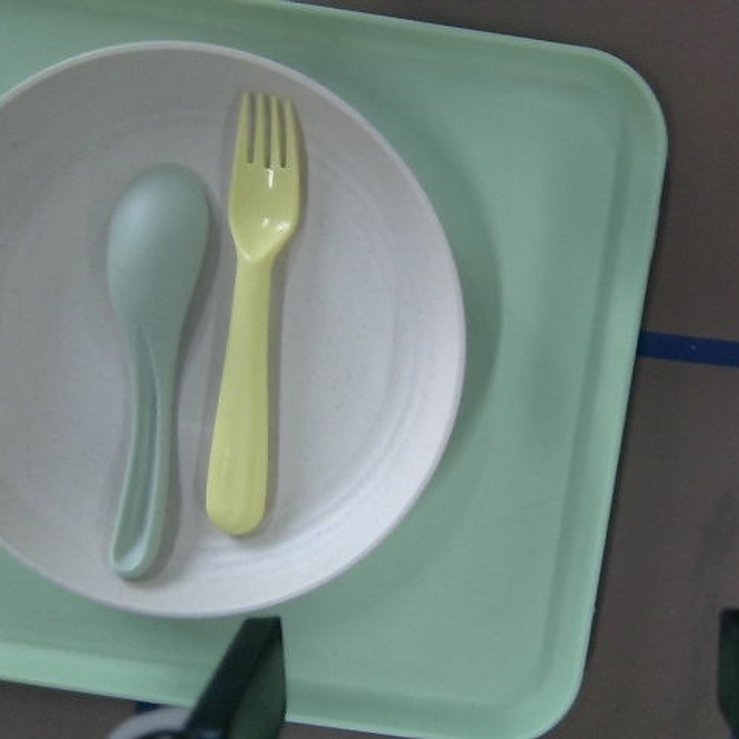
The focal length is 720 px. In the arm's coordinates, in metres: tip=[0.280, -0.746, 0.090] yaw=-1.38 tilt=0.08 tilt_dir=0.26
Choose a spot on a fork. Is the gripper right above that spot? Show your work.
Fork: pixel (264, 191)
Where the gripper would land: (480, 524)
Error right in the image ~ -0.071 m
Error up in the image ~ 0.119 m
Image right, in the arm's axes = (cos(yaw), sin(yaw)) = (cos(-1.38), sin(-1.38)) = (0.190, -0.982)
Image up, in the arm's axes = (-sin(yaw), cos(yaw)) = (0.982, 0.190)
Move = error right * image right + error up * image up = -0.071 * (0.190, -0.982) + 0.119 * (0.982, 0.190) = (0.103, 0.092) m
New position = tip + move = (0.280, -0.746) + (0.103, 0.092) = (0.383, -0.654) m
Length of the move = sqrt(0.103**2 + 0.092**2) = 0.138 m
Lined up (within 0.02 m)? 0.138 >= 0.02, so no
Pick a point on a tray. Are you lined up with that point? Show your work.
Tray: pixel (456, 631)
Where the gripper would land: (480, 524)
Error right in the image ~ -0.010 m
Error up in the image ~ -0.040 m
Image right, in the arm's axes = (cos(yaw), sin(yaw)) = (cos(-1.38), sin(-1.38)) = (0.190, -0.982)
Image up, in the arm's axes = (-sin(yaw), cos(yaw)) = (0.982, 0.190)
Move = error right * image right + error up * image up = -0.010 * (0.190, -0.982) + (-0.040) * (0.982, 0.190) = (-0.041, 0.002) m
New position = tip + move = (0.280, -0.746) + (-0.041, 0.002) = (0.239, -0.744) m
Length of the move = sqrt((-0.041)**2 + 0.002**2) = 0.041 m
Lined up (within 0.02 m)? 0.041 >= 0.02, so no
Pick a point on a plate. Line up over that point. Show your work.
Plate: pixel (367, 361)
Where the gripper would land: (480, 524)
Error right in the image ~ -0.039 m
Error up in the image ~ 0.061 m
Image right, in the arm's axes = (cos(yaw), sin(yaw)) = (cos(-1.38), sin(-1.38)) = (0.190, -0.982)
Image up, in the arm's axes = (-sin(yaw), cos(yaw)) = (0.982, 0.190)
Move = error right * image right + error up * image up = -0.039 * (0.190, -0.982) + 0.061 * (0.982, 0.190) = (0.052, 0.050) m
New position = tip + move = (0.280, -0.746) + (0.052, 0.050) = (0.332, -0.696) m
Length of the move = sqrt(0.052**2 + 0.050**2) = 0.072 m
Lined up before the move (within 0.02 m)? 0.072 >= 0.02, so no
